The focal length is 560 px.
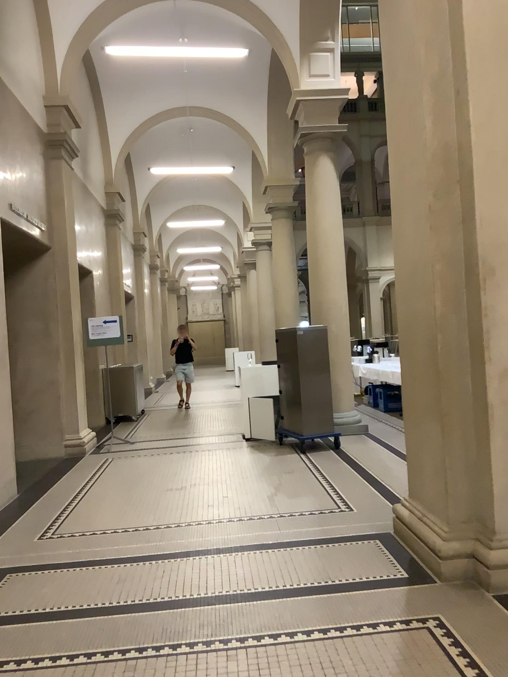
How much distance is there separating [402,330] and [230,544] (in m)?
1.81

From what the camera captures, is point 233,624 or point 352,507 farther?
point 352,507

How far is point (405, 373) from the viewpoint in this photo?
3.52 meters

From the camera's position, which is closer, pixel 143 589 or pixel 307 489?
pixel 143 589

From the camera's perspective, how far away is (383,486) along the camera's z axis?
4.89 m

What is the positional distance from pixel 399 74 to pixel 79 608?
364cm

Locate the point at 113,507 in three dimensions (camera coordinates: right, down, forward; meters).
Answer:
(-1.18, 1.43, 4.71)

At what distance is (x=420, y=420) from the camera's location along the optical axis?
11.3ft

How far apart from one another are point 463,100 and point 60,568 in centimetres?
368

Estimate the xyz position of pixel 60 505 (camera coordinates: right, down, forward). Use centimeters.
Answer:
(-167, 145, 485)

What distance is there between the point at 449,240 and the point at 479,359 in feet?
2.25

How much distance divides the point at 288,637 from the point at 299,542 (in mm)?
1140

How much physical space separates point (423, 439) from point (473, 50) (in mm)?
2222

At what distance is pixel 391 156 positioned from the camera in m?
3.67

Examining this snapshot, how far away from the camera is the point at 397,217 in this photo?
136 inches

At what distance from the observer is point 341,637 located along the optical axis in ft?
8.55

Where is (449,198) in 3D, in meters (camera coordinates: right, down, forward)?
(1.09, -0.77, 3.15)

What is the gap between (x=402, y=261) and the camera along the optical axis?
11.1 feet

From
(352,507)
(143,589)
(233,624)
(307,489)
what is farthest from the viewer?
(307,489)

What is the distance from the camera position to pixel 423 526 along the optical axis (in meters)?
3.36

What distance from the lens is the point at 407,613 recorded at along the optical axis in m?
2.75

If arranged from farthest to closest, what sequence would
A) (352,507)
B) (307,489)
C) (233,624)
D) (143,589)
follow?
1. (307,489)
2. (352,507)
3. (143,589)
4. (233,624)

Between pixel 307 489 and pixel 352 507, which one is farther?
pixel 307 489
